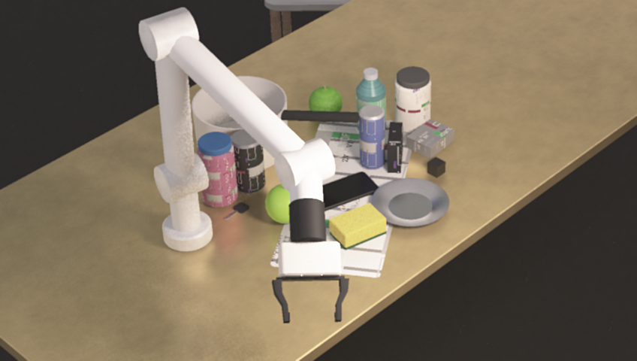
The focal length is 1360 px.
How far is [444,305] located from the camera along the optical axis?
350.9 centimetres

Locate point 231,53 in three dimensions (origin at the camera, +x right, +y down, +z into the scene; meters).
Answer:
(-0.287, -0.422, 4.519)

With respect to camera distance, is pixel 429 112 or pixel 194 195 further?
pixel 429 112

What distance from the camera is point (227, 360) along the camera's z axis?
2421 millimetres

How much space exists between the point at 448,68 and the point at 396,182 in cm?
46.6

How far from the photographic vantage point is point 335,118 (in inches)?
109.46

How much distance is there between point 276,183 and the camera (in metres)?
2.83

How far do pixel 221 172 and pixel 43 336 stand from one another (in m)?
0.48

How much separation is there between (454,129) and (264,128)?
0.72 metres

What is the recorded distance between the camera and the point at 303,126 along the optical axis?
2.99m

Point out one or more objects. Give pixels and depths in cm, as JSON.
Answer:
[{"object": "box", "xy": [430, 138], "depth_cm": 288.3}]

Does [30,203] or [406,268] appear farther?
[30,203]

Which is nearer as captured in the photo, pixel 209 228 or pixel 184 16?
pixel 184 16

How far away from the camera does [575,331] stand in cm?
341.8

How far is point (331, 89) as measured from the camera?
2975mm

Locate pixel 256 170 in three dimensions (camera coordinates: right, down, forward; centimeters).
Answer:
(-12.6, -2.1, 276.8)

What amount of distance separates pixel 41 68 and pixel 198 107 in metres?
1.71

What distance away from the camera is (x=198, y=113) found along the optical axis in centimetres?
291.7
